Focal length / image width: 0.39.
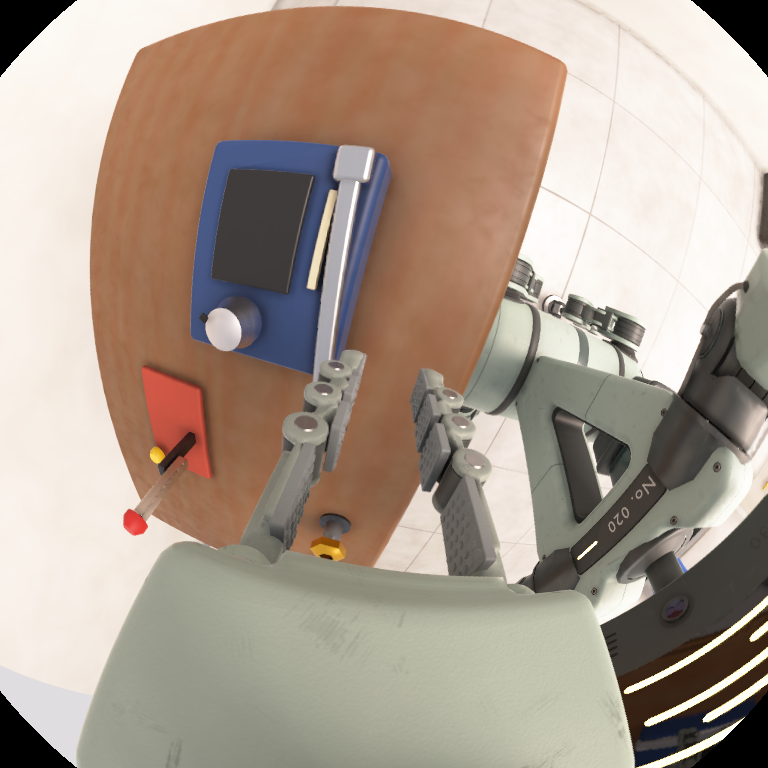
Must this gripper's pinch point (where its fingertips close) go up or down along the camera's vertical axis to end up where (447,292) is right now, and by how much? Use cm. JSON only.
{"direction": "up", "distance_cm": 9.3}

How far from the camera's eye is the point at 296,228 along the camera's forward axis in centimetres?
19.9

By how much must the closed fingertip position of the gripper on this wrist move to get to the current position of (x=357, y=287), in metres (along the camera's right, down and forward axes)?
(-0.025, -0.090, 0.101)

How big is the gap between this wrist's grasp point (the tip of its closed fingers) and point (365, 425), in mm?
203

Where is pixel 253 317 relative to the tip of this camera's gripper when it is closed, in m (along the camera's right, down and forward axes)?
(-0.107, -0.059, 0.069)

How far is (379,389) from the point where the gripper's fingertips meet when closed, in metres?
0.174

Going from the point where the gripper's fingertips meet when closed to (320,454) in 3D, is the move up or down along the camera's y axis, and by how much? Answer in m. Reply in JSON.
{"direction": "down", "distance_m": 0.018}

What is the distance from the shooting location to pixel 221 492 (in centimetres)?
44.4

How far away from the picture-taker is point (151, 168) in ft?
0.705

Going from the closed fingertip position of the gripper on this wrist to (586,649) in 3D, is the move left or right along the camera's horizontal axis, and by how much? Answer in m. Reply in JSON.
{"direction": "right", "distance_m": 0.033}

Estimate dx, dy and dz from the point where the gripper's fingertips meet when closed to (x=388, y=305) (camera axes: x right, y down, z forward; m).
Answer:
(0.002, -0.081, 0.131)

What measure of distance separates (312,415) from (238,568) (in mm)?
65

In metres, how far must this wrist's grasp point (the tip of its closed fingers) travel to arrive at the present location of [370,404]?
0.185

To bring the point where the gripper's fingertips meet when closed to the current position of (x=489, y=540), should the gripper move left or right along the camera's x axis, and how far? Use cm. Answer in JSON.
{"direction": "right", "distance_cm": 2.6}

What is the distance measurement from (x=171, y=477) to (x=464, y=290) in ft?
1.323

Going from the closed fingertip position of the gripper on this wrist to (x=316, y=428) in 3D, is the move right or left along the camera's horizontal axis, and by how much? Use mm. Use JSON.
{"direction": "left", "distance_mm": 23}

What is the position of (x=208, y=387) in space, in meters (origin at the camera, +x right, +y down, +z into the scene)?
(-0.232, 0.005, 0.345)

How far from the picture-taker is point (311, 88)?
18.1 centimetres

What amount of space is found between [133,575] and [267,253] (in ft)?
5.555

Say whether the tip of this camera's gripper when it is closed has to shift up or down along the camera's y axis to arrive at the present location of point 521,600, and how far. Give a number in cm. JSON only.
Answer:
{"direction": "down", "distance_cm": 3.3}
